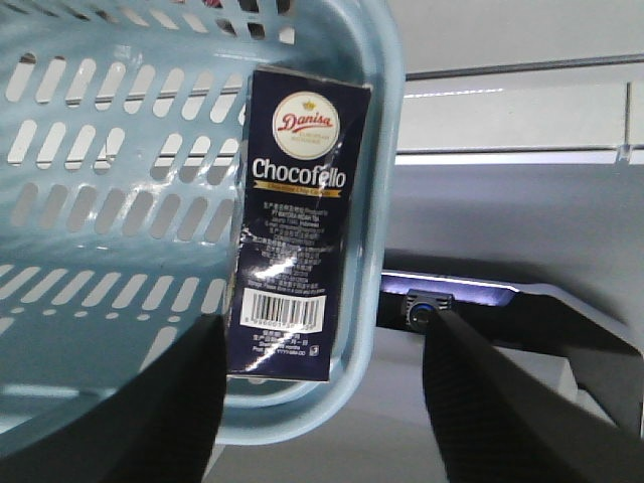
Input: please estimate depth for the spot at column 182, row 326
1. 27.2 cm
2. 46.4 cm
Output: 1
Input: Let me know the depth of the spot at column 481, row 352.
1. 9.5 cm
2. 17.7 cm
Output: 1
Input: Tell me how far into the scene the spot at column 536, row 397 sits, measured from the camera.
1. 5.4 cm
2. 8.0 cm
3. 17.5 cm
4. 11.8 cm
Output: 2
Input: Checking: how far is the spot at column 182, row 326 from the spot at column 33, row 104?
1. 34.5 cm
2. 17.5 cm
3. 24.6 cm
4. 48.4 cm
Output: 2
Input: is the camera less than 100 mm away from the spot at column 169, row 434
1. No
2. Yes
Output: 2
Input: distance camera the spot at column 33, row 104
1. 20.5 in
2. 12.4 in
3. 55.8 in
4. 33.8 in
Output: 2
